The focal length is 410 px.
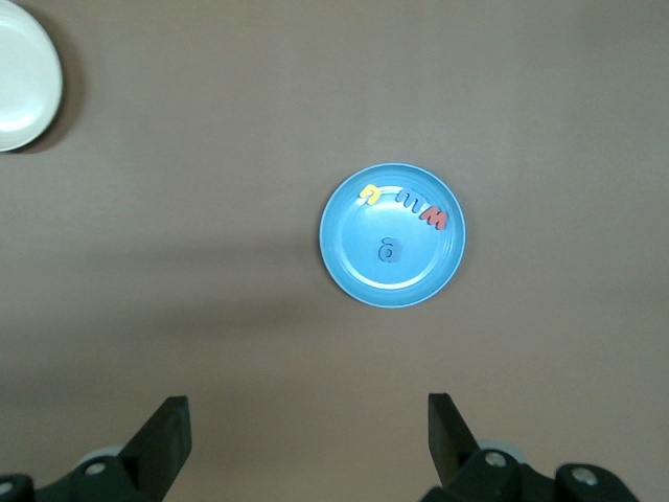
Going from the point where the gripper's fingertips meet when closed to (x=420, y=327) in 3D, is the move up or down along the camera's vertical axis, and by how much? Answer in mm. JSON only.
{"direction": "down", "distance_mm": 50}

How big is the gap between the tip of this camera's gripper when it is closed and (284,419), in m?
0.491

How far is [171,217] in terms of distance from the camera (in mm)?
576

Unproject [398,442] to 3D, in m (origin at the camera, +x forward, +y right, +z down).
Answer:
(0.611, 0.094, 0.289)

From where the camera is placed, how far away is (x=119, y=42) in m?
0.548

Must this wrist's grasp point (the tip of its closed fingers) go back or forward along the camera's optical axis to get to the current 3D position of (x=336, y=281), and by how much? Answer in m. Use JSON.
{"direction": "forward", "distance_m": 0.394}

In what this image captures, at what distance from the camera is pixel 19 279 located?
1.935ft

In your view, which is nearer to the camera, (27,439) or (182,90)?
(182,90)

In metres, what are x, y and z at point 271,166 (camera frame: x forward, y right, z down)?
(0.566, -0.091, -0.120)

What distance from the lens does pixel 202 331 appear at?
0.595 m

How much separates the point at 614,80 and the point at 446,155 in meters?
0.245

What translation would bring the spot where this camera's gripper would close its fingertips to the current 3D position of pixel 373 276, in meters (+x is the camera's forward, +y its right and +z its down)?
(0.412, 0.063, -0.026)

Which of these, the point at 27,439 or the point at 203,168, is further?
the point at 27,439

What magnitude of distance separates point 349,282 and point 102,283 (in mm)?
361

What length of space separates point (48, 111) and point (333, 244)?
16.84 inches

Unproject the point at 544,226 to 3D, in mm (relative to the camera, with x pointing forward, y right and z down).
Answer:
(569, 293, -37)

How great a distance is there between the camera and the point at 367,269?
57.6cm

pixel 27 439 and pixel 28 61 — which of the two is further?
pixel 27 439

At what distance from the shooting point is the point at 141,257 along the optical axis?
22.98 inches

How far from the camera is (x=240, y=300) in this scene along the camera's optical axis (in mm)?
589

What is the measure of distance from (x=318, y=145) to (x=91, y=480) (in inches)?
19.98

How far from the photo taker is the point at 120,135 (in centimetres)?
56.3

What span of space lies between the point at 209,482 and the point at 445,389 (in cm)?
39.3

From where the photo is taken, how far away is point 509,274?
22.77 inches

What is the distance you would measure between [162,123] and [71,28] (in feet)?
0.569
